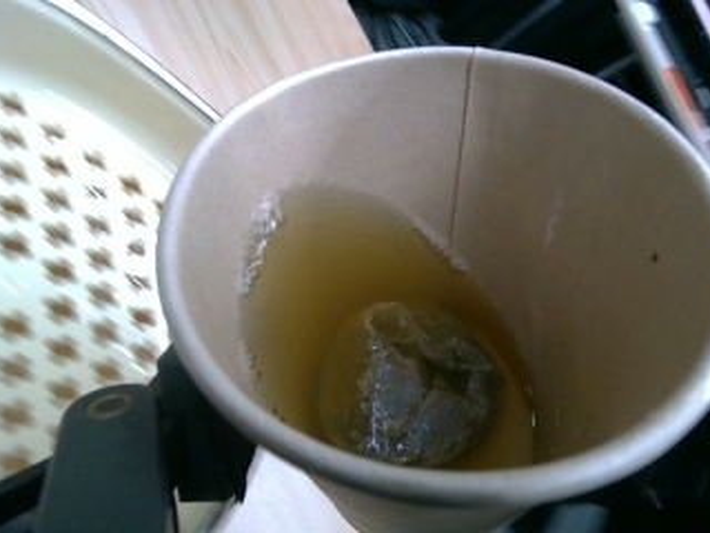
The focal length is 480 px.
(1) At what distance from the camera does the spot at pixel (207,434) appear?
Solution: Roughly 72 millimeters.
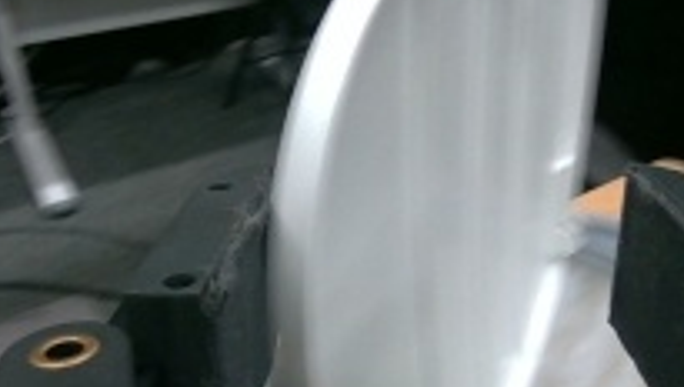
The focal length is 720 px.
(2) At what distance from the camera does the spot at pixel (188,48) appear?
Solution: Roughly 2336 millimeters.
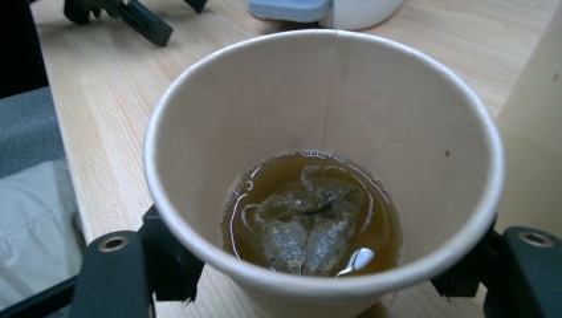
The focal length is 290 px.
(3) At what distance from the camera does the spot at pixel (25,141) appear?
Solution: Roughly 1162 millimeters.
